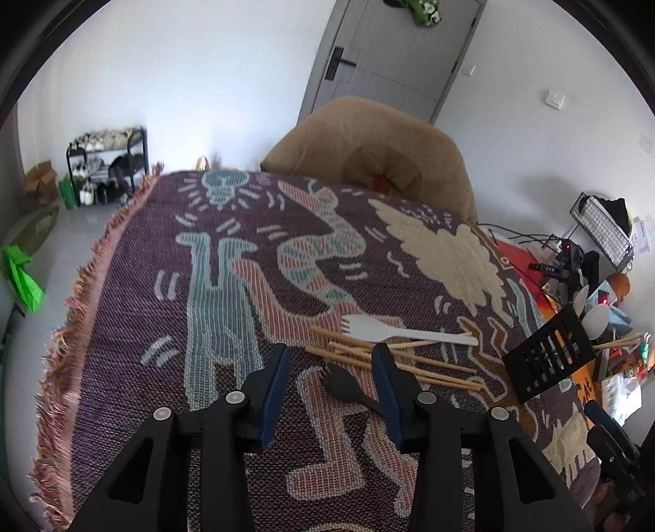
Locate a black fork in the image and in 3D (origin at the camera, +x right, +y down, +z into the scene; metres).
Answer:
[348,389], at (0.015, 0.085, 0.192)

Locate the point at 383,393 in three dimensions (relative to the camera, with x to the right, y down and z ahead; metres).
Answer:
(0.022, 0.044, 0.094)

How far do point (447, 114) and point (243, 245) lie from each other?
1.670m

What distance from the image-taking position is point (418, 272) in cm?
32.7

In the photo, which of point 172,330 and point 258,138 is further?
point 258,138

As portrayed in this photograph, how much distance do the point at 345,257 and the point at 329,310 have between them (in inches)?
3.51

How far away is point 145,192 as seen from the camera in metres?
0.282

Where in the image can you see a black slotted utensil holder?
[549, 360]

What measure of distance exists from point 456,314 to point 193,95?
1.677 metres

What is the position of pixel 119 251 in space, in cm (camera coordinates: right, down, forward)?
(-23.1, -3.6, 20.5)

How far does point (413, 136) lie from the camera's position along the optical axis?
549mm

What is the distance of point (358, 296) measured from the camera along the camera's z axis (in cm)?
26.5

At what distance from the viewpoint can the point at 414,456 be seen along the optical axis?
0.550 ft

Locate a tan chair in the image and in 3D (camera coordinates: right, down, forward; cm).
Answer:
(369,151), at (9.8, -33.1, 56.1)

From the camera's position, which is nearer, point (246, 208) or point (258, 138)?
point (246, 208)

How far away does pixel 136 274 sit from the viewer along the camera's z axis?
20.0 centimetres

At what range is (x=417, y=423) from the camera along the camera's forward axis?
68 millimetres

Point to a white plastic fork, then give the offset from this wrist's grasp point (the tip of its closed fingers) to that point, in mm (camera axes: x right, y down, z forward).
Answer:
(403, 330), offset (76, 12, 116)

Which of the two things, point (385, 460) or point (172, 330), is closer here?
point (385, 460)

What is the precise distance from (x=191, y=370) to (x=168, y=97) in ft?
5.523

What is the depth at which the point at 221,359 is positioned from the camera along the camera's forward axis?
0.179 meters
